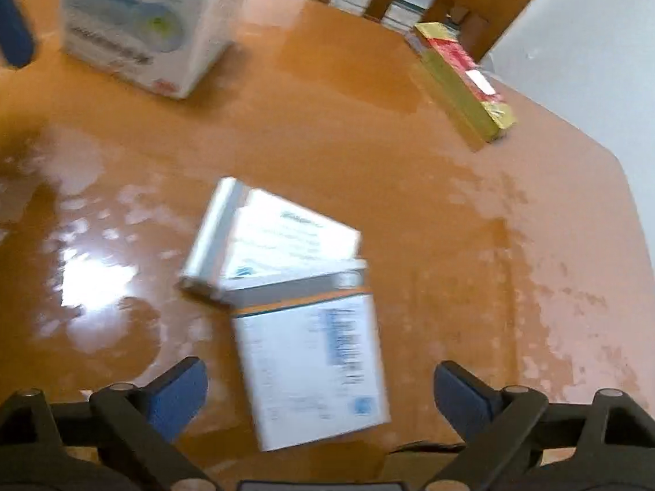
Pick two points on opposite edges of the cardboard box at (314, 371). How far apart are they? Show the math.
Actual size ≈ 7.9 cm
Endpoints: (294, 270), (328, 437)
Apparent size = √((328 − 294)² + (437 − 270)²) = 170 px
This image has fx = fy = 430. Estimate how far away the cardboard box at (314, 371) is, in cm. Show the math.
Depth = focal length × actual size ÷ apparent size = 430 × 7.9 ÷ 170 = 20.0 cm
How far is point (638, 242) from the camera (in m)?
0.44
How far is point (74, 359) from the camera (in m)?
0.18
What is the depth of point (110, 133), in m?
0.23
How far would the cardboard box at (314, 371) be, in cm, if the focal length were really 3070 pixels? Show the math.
Depth = focal length × actual size ÷ apparent size = 3070 × 7.9 ÷ 170 = 142.7 cm
